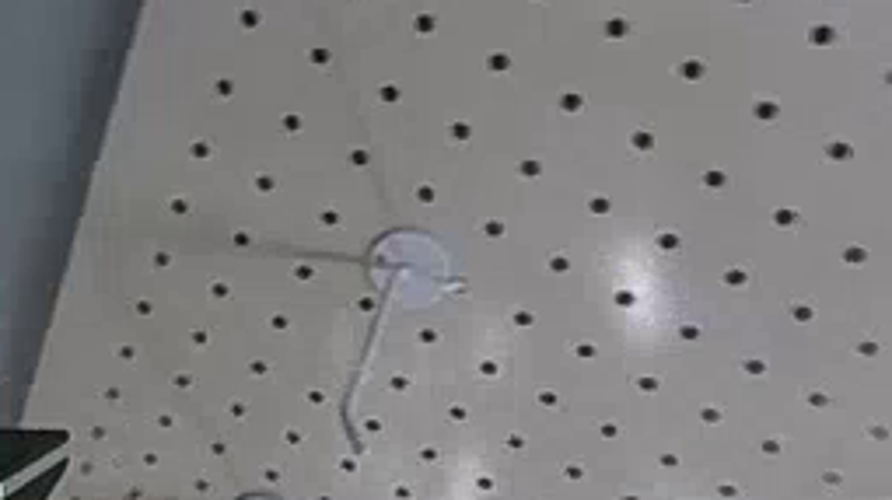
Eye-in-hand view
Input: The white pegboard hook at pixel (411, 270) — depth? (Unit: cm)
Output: 30.2 cm
